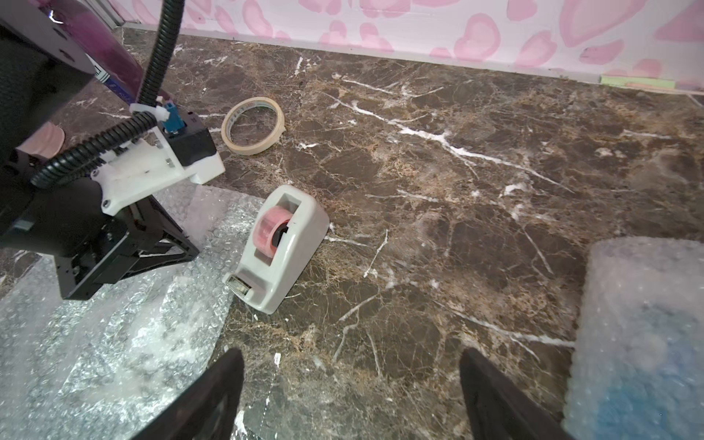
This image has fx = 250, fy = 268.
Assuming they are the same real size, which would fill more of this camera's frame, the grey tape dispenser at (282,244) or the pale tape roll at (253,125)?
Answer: The grey tape dispenser.
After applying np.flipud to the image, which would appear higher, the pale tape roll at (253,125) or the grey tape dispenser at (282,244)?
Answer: The grey tape dispenser.
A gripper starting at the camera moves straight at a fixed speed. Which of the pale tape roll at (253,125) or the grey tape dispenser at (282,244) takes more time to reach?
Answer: The pale tape roll.
